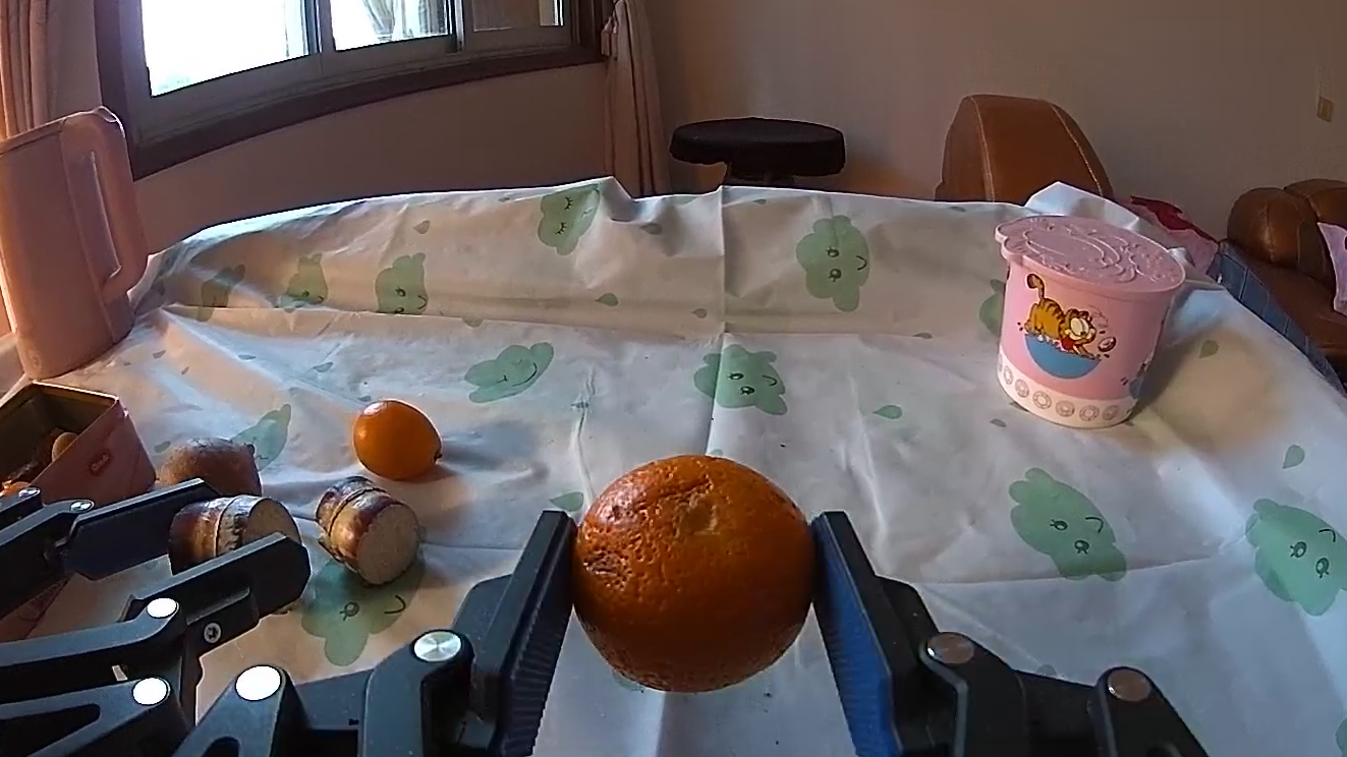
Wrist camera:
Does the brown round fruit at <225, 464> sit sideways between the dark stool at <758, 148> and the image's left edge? yes
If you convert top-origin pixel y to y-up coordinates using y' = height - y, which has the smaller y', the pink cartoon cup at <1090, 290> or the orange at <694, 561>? the orange
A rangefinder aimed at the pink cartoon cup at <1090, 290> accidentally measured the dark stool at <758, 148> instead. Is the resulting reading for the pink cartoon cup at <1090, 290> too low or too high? too high
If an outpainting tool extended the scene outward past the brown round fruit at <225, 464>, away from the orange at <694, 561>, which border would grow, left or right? left
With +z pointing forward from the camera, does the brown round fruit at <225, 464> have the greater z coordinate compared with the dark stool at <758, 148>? no
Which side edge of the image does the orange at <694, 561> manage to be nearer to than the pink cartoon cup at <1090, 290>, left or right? left
